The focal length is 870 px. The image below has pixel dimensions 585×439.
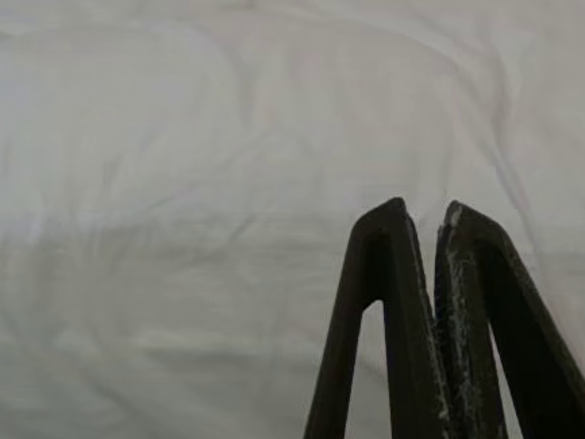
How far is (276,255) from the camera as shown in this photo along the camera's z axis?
402mm

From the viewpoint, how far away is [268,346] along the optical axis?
414 millimetres

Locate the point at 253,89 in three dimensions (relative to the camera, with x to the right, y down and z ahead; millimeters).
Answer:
(-19, -64, 441)

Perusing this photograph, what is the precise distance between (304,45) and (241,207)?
11.5 centimetres

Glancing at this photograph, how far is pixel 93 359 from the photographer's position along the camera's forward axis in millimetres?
428

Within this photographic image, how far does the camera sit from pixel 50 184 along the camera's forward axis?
42.0 centimetres

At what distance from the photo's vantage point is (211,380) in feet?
1.393

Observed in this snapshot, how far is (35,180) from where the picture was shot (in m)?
0.422

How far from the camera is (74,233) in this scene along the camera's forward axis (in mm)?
411

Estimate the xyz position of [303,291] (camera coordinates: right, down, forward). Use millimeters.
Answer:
(5, 33, 404)

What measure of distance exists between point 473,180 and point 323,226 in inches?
2.84

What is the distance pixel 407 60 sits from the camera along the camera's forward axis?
1.497 feet

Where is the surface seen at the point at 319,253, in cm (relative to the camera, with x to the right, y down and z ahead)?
(1.2, 1.5, 39.9)

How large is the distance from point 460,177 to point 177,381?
168mm

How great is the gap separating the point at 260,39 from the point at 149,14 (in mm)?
90

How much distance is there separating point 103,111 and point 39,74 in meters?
0.053

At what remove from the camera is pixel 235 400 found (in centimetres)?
42.8

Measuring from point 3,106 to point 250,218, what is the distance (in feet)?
0.486
